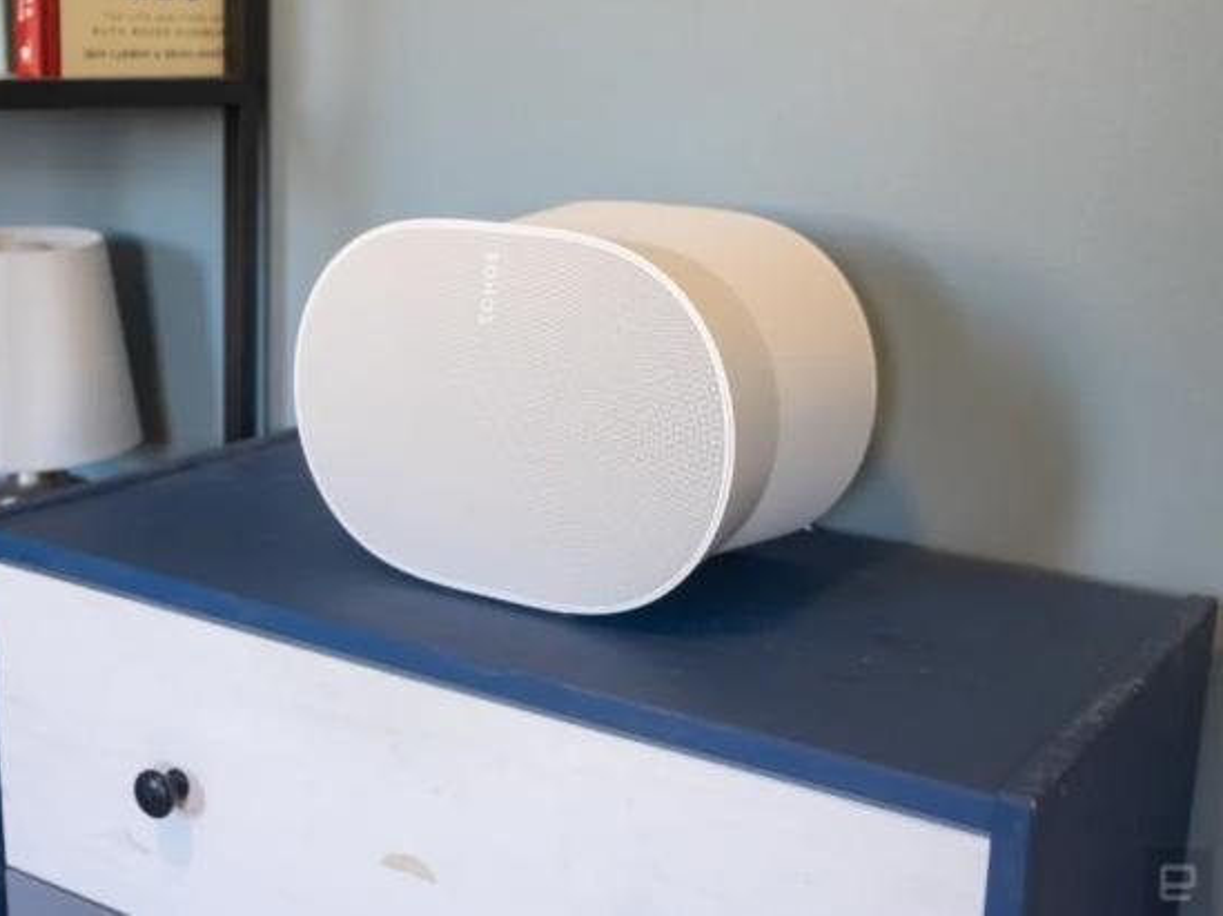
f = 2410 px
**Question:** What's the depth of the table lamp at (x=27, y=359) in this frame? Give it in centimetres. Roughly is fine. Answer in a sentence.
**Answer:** Looking through the camera, the table lamp at (x=27, y=359) is about 175 centimetres away.

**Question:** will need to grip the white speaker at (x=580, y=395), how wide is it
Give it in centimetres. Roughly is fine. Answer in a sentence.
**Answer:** Side to side, the width of the white speaker at (x=580, y=395) is about 22 centimetres.

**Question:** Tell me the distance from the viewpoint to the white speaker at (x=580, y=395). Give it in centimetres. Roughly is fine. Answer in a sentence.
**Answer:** The camera is separated from the white speaker at (x=580, y=395) by 130 centimetres.

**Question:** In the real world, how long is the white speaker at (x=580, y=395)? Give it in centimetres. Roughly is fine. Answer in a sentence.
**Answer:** Tip to tip, the white speaker at (x=580, y=395) measures about 32 centimetres.

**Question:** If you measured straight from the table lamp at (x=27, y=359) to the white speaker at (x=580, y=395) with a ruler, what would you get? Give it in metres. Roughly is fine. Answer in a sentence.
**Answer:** Measured point to point, the table lamp at (x=27, y=359) and the white speaker at (x=580, y=395) are 0.59 metres apart.

